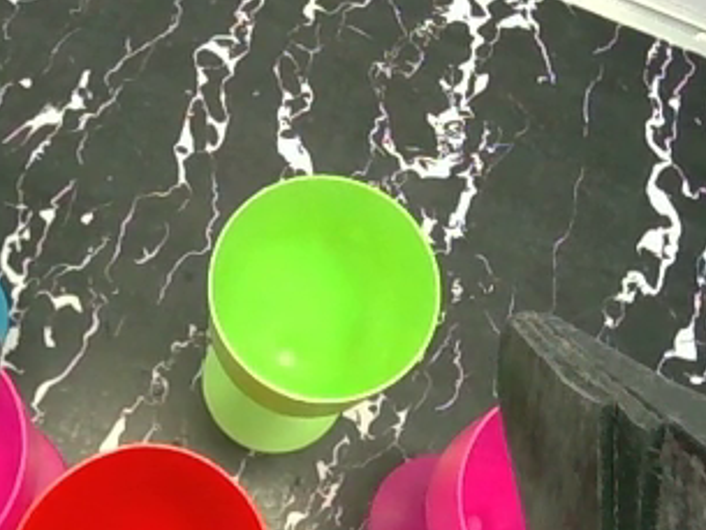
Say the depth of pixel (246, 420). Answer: 18.1 inches.
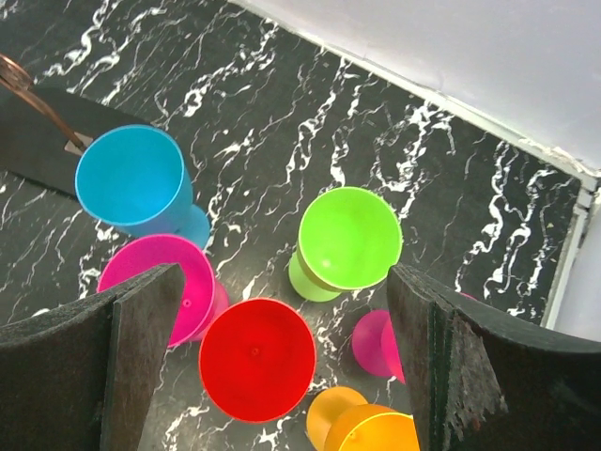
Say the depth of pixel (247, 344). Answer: 14.2 inches.
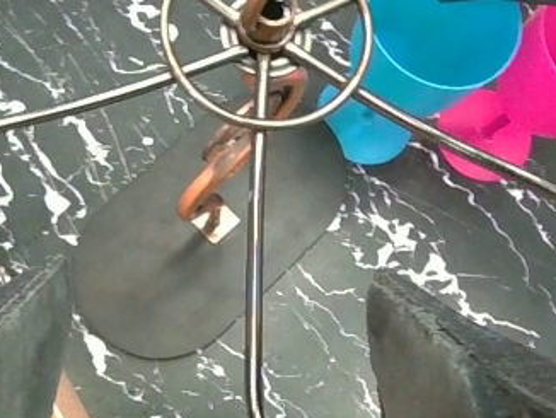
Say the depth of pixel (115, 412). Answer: 17.6 inches.
